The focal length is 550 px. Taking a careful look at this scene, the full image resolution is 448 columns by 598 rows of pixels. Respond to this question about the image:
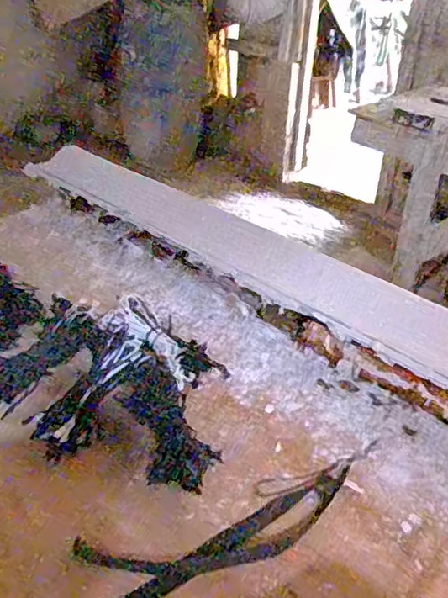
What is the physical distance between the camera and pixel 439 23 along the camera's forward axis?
195.8 centimetres

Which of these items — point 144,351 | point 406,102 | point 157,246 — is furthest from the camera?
point 406,102

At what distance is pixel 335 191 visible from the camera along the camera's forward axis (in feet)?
9.069

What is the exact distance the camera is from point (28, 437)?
20.32 inches

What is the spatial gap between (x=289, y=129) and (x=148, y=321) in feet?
7.491

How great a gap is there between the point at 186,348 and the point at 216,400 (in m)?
0.063

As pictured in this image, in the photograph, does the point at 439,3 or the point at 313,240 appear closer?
the point at 439,3

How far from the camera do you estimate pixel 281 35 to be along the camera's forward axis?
2.493 meters

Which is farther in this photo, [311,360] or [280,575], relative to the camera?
[311,360]

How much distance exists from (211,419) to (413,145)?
1.110m

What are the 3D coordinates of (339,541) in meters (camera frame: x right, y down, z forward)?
(0.097, 0.203, 0.485)

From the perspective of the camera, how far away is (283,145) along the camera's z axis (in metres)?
2.723

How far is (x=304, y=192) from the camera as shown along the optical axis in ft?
9.067

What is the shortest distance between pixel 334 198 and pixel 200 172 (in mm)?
697

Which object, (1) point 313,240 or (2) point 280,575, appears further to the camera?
(1) point 313,240

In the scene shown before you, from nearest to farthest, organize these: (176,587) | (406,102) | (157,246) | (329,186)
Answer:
(176,587) < (157,246) < (406,102) < (329,186)

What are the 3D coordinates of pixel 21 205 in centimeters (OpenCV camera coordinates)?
(-34.8, -16.0, 92.0)

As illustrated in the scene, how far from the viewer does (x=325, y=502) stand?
20.07 inches

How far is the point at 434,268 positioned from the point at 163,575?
1260mm

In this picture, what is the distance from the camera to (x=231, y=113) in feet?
9.097

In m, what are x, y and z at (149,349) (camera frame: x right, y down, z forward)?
(-0.079, 0.052, 0.584)

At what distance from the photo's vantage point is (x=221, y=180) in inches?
109.23

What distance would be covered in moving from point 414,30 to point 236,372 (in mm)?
1962
